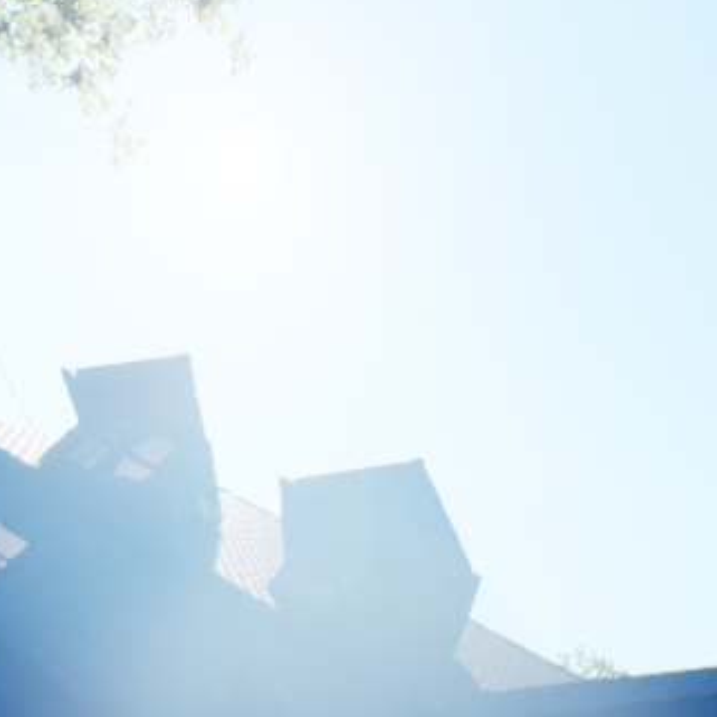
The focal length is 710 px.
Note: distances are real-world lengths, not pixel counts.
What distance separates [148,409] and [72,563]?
3644 mm

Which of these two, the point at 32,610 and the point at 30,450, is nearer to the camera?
the point at 32,610

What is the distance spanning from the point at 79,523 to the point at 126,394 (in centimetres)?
325

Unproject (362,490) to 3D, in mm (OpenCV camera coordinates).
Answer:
(29, 2280, 11714)

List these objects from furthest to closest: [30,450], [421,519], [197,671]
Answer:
1. [30,450]
2. [421,519]
3. [197,671]

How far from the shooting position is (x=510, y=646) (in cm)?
1491

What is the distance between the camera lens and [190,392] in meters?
13.0

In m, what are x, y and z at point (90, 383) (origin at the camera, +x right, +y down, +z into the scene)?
(-5.12, 0.56, 13.17)

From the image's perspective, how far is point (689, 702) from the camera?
9605 millimetres

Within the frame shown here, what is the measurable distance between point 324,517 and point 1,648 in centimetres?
534

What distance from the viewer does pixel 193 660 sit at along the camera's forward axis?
949cm

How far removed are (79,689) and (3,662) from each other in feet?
3.66

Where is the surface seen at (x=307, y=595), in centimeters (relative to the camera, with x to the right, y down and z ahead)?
(-82, 374, 1064)

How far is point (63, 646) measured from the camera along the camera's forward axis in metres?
9.53

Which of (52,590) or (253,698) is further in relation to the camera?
(253,698)

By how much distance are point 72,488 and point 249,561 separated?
3.24 m

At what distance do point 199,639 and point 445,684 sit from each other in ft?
11.9

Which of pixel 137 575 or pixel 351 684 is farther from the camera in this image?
pixel 137 575

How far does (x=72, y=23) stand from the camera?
44.4ft

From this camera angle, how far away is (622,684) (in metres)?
9.23

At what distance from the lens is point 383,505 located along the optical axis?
1203 cm

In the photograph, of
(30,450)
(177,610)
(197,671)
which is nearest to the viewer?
(197,671)

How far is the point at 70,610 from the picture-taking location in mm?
9933
